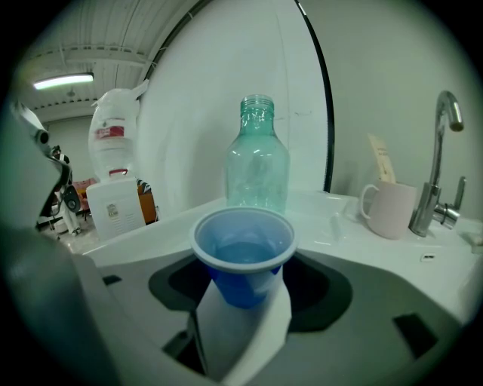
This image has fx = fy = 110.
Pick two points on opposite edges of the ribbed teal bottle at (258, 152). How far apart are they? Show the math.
Real size ≈ 11.3 cm
Opposite edges: (228, 148), (289, 156)
Size in pixels = √((289 - 228)² + (156 - 148)²) = 62 px
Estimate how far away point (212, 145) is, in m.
0.438
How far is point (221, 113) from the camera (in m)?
0.380
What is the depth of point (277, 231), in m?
0.087
